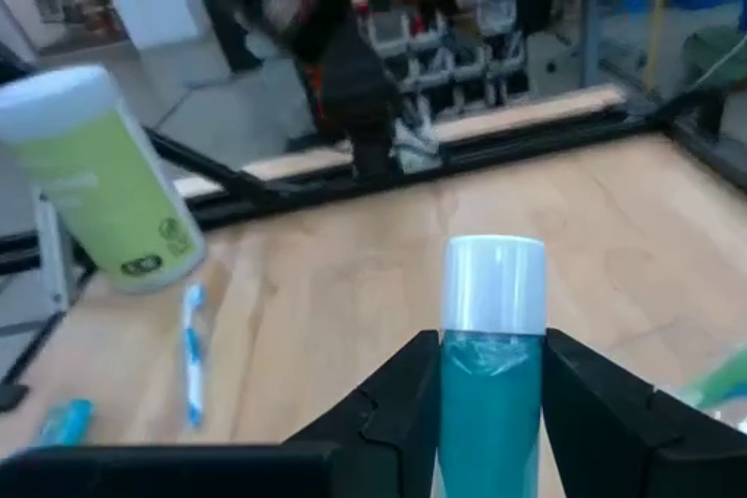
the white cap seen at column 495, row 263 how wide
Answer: 0.8 in
